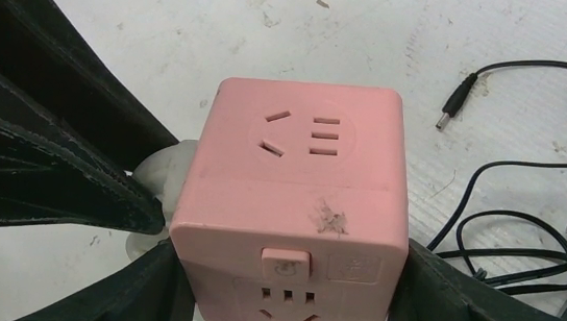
The spot at pixel x=314, y=137 has a depth from the camera of 12.9 cm.
From the lens, the spot at pixel x=408, y=90 is about 26.9 cm away.
The spot at pixel x=465, y=30 appears at a camera distance of 26.6 cm.
The spot at pixel x=72, y=72 and the spot at pixel x=465, y=30 are 21.9 cm apart.
Out of the spot at pixel x=125, y=197 and the spot at pixel x=281, y=250, the one further from the camera is the spot at pixel x=125, y=197.
